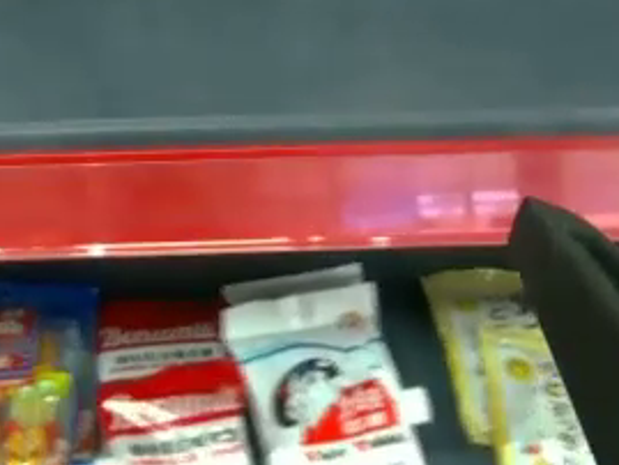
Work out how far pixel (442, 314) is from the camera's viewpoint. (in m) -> approximately 0.770 m
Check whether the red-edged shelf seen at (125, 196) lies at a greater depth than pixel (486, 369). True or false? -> false
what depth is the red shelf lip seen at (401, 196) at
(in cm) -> approximately 29.3 cm
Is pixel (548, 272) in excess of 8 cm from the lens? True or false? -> true
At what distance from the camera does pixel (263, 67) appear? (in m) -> approximately 0.315 m
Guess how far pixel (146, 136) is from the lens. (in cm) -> approximately 27.4 cm
